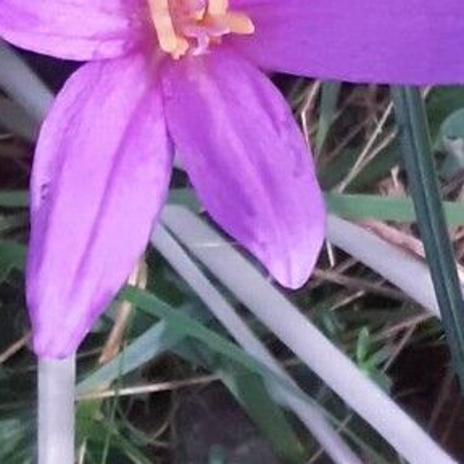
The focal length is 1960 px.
Question: Ignore everything else; how wide is the narrow pink petal at (x=94, y=197)?
Answer: 2 cm

Question: The narrow pink petal at (x=94, y=197) length?
(A) 4 cm
(B) 7 cm
Answer: A

